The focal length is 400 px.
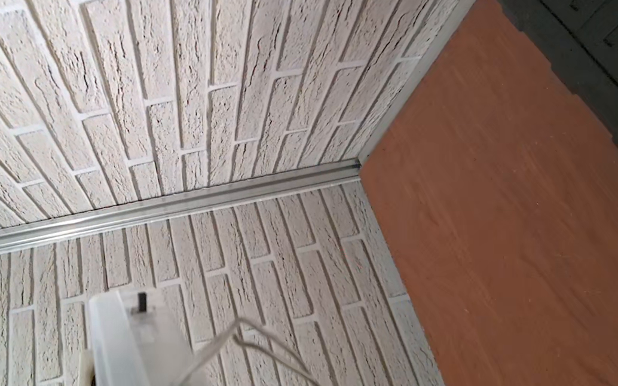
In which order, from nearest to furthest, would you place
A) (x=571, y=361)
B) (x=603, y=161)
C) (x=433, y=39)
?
(x=603, y=161) → (x=571, y=361) → (x=433, y=39)

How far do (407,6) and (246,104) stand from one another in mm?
225

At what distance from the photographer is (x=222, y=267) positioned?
76.7cm

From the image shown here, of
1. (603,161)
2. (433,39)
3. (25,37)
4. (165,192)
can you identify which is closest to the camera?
(25,37)

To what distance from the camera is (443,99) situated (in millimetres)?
595

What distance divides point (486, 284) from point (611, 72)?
12.77 inches

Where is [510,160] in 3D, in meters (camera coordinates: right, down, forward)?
(0.204, -0.034, 0.524)

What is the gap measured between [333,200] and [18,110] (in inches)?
23.97

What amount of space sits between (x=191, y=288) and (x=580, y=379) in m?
0.533

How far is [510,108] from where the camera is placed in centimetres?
51.0

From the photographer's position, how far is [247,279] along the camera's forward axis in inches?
30.35

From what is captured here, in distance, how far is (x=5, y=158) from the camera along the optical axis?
1.584 ft

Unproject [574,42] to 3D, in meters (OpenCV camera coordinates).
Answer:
(0.174, -0.098, 0.348)

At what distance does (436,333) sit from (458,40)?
1.352 ft

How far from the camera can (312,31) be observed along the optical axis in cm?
50.0

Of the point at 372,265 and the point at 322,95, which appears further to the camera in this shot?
the point at 372,265

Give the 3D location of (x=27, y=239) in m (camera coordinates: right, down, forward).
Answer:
(-0.545, 0.087, 0.673)

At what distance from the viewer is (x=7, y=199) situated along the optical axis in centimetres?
57.1

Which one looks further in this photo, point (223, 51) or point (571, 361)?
point (571, 361)

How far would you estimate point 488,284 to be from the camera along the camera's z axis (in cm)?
59.8

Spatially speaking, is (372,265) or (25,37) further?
(372,265)

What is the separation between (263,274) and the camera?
782mm

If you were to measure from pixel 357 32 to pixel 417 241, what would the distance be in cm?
32.9
